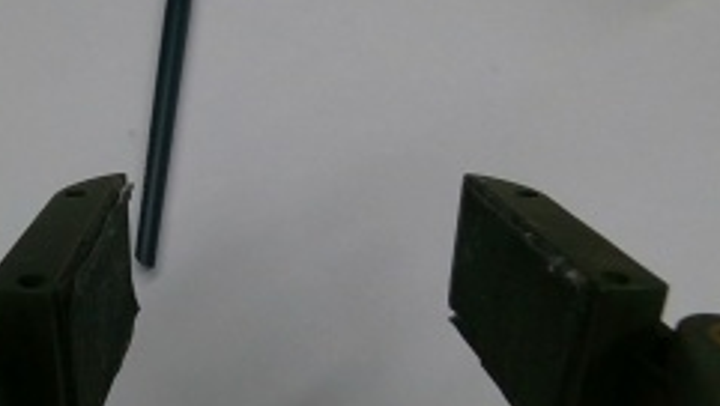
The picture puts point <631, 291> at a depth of 7.9 cm.
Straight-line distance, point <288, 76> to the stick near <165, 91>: 3.7 cm.
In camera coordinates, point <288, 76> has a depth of 19.5 cm.
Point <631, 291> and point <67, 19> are 18.4 cm apart.
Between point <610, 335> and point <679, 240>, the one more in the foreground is point <610, 335>.
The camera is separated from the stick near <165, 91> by 18.3 cm.
